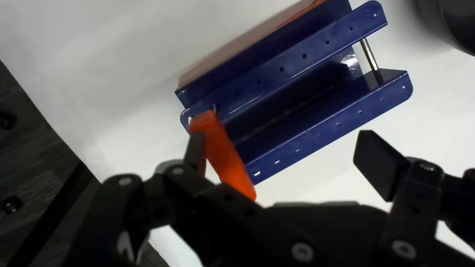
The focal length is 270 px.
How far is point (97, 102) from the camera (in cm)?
30.0
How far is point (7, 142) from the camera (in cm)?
115.2
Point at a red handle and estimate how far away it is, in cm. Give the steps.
Pixel: (224, 155)
Opposite edges: (212, 166), (236, 151)
Span in the image = √((236 − 212)² + (166 − 151)²) = 28 px
Physical span ≈ 1.8 cm
Depth = focal length × physical span ÷ span in the image = 270 × 1.8 ÷ 28 = 17.4 cm
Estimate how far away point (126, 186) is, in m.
0.102
